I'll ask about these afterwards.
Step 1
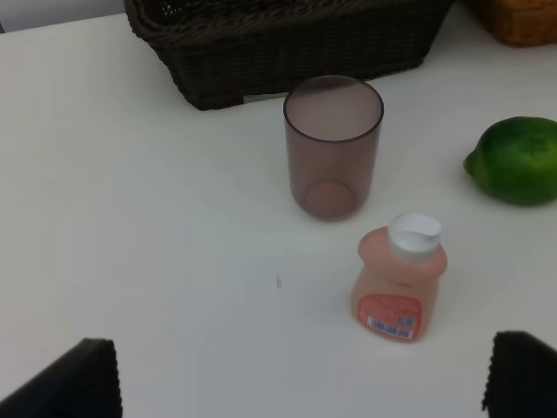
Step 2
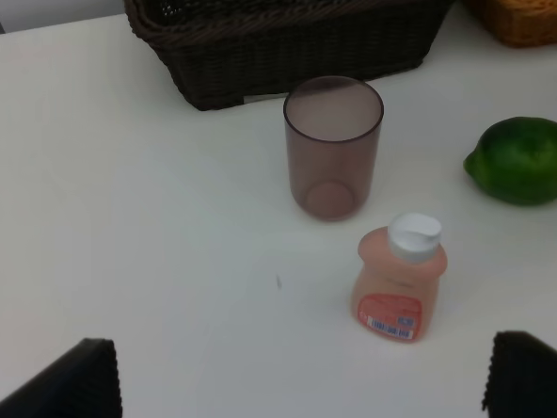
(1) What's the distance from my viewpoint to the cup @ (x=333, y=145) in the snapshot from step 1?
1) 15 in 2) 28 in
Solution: 1)
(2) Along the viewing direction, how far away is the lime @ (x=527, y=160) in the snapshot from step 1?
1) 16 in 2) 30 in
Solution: 1)
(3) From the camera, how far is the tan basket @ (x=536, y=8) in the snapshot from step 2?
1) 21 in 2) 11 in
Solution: 1)
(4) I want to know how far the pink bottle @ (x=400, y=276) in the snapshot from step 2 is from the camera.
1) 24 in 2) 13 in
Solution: 2)
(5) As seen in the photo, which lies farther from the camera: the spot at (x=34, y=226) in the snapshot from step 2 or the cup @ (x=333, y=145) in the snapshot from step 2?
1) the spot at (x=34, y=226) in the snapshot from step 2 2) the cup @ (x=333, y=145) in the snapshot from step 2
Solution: 1)
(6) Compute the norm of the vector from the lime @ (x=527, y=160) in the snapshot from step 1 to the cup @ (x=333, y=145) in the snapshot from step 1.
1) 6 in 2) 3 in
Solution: 1)
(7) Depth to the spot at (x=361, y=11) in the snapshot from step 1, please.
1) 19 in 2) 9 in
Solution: 1)
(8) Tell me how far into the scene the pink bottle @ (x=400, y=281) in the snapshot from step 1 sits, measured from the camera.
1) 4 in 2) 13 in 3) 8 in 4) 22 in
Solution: 2)
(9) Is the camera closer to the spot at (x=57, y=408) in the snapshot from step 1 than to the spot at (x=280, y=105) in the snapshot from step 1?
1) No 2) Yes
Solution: 2)
